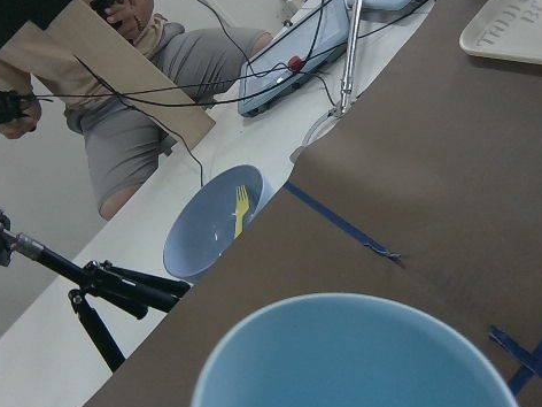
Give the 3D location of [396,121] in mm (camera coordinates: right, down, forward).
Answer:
(145, -95, 606)

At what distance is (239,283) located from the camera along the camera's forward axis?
62.7cm

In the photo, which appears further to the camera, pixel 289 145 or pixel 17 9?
pixel 17 9

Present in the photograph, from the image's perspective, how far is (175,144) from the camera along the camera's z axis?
1467mm

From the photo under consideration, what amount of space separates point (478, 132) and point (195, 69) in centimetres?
106.6

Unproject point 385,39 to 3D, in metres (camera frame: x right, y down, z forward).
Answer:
(0.206, -0.296, 0.943)

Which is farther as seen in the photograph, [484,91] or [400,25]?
[400,25]

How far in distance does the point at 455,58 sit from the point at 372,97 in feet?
0.372

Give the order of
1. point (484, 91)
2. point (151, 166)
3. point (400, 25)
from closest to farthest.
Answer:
point (484, 91)
point (400, 25)
point (151, 166)

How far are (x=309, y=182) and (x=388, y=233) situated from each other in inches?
6.50

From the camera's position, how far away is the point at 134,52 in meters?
1.130

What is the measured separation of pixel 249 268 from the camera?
24.85 inches

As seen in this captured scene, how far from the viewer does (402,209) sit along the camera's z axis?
51.8 centimetres

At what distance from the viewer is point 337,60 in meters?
1.014

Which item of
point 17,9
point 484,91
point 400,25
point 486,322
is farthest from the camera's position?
point 17,9

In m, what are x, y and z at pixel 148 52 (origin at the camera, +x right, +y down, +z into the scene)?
(-0.350, -0.434, 1.536)

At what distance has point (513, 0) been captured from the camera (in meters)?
0.586

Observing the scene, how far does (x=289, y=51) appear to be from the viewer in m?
1.120

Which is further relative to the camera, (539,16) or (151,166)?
(151,166)

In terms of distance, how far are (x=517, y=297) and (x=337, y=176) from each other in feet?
0.905

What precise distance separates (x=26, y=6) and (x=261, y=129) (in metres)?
0.501

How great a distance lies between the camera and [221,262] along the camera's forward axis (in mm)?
678

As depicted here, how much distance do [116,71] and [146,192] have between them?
0.934 ft
